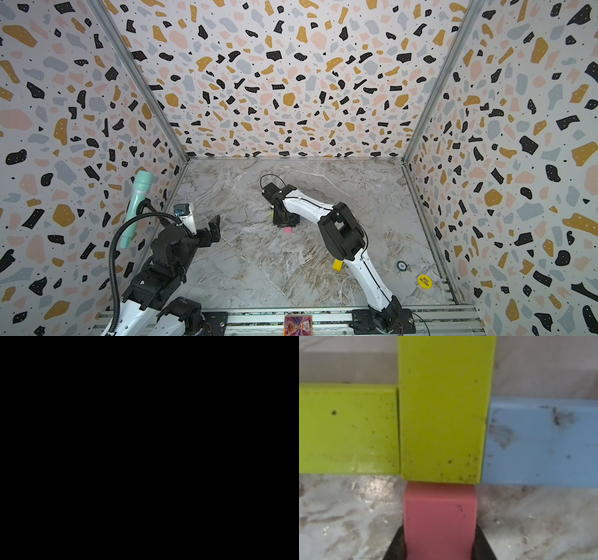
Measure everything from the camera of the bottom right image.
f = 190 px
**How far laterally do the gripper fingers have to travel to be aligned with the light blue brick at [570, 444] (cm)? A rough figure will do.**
right 4

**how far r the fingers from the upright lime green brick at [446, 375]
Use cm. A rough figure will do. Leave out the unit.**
7

